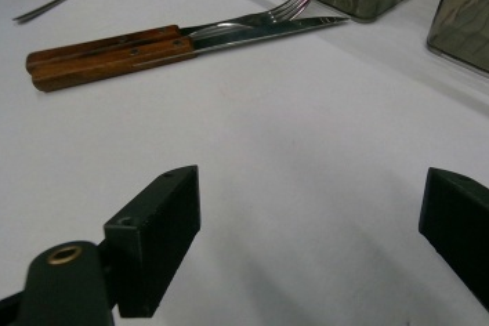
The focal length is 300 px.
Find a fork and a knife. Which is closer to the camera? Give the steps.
Fork: at (288, 11), depth ≈ 21.5 cm
Knife: at (64, 66), depth ≈ 18.3 cm
Comparison: 18.3 < 21.5
Closer: knife
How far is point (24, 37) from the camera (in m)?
0.227
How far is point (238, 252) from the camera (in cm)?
11.8
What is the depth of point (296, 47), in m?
0.197
